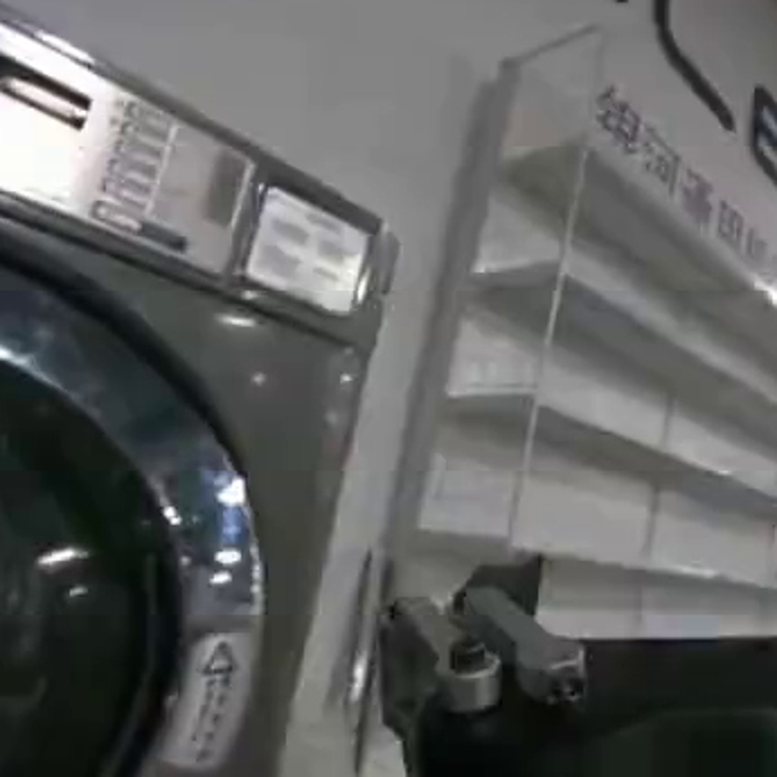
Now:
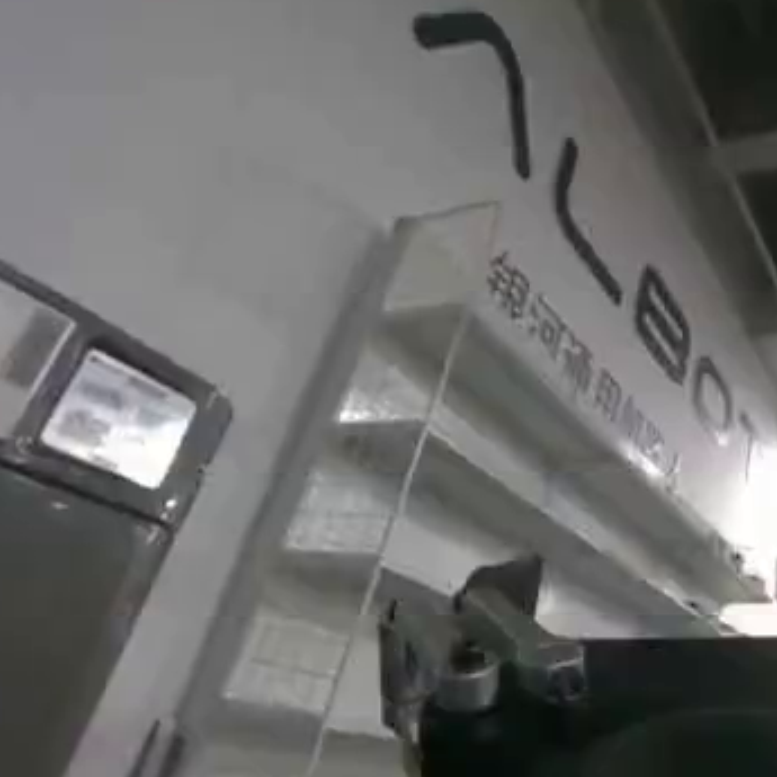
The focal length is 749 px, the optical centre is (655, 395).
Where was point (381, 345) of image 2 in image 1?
[506, 194]
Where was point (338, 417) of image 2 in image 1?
[478, 268]
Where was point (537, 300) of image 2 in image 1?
[649, 134]
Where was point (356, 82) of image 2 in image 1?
out of view
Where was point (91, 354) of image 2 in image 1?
[271, 192]
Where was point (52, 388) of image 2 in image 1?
[247, 225]
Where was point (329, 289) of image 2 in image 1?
[449, 144]
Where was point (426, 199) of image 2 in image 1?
[527, 37]
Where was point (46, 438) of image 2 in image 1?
[250, 272]
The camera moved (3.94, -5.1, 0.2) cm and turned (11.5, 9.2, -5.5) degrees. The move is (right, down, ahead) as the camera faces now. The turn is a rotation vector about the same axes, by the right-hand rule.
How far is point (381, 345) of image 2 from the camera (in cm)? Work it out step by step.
Same point in image 1: (506, 194)
Lens distortion: small
With the camera's turn undone = (506, 194) rotated by (-11.5, -9.2, 5.5) degrees = (397, 325)
Parallax in y = 325 - 345 = -20 px
Pixels from centre = 325 - 395 = -70 px
Depth = (focal length × move down - pixels from centre × move ahead) / parallax = (749 × (-5.1) - (-70) × 0.2) / (-20) = (-3819.9 - (-14)) / (-20) = -3805.9 / (-20) = 190.3 cm
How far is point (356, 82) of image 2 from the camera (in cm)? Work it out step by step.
Same point in image 1: out of view, so can't triangulate
Depth ≈ 199.5 cm
